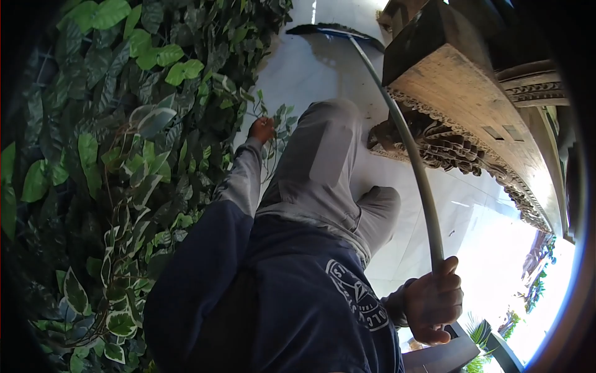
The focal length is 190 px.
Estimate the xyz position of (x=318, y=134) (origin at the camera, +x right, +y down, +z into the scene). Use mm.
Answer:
(62, -122, 400)

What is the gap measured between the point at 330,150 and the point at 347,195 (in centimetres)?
12.3

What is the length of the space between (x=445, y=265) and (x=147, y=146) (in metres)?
0.489

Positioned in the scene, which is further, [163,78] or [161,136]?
[161,136]

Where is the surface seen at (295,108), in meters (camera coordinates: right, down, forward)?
(0.022, -0.314, 0.679)

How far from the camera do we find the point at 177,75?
10.57 inches

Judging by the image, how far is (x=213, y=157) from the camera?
590 millimetres

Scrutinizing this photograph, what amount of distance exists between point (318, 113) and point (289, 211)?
238 millimetres

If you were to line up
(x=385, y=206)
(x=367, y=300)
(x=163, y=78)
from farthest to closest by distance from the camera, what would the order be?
(x=385, y=206) > (x=163, y=78) > (x=367, y=300)

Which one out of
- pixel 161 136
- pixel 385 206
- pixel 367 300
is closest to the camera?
pixel 367 300

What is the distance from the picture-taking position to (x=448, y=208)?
73.3 cm

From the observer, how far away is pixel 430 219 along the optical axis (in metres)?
0.193

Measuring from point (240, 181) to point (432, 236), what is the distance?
34.0 cm

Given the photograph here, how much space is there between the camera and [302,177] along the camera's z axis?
15.95 inches

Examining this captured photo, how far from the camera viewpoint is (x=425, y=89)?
0.162m

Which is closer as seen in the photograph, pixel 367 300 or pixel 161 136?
pixel 367 300

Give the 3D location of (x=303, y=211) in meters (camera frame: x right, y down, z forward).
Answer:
(0.029, 0.045, 0.410)

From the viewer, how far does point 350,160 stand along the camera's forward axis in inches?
17.43

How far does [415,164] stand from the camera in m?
0.234

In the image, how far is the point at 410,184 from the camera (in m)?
0.760

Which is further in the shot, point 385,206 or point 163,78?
point 385,206

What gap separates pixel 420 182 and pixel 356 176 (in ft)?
1.702

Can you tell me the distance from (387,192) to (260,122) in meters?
0.495
